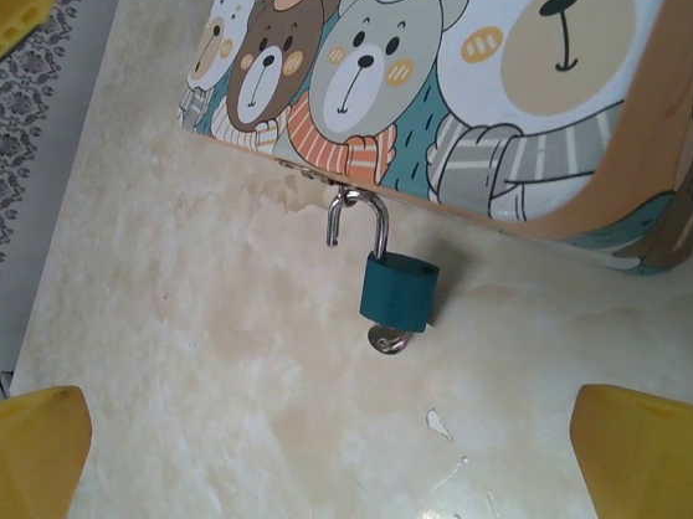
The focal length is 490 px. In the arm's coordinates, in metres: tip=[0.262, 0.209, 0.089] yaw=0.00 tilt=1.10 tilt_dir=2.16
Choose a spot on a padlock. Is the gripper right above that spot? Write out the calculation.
Padlock: pixel (398, 294)
Where the gripper would land: (530, 412)
Error right in the picture: about -0.028 m
Error up in the picture: about 0.037 m
Picture right, in the arm's axes = (cos(yaw), sin(yaw)) = (cos(0.00), sin(0.00)) = (1.000, 0.000)
Picture up, in the arm's axes = (-sin(yaw), cos(yaw)) = (0.000, 1.000)
Move = error right * picture right + error up * picture up = -0.028 * (1.000, 0.000) + 0.037 * (0.000, 1.000) = (-0.028, 0.037) m
New position = tip + move = (0.262, 0.209) + (-0.028, 0.037) = (0.234, 0.246) m
Length of the move = sqrt((-0.028)^2 + 0.037^2) = 0.046 m
Lined up (within 0.02 m)? 0.046 >= 0.02, so no
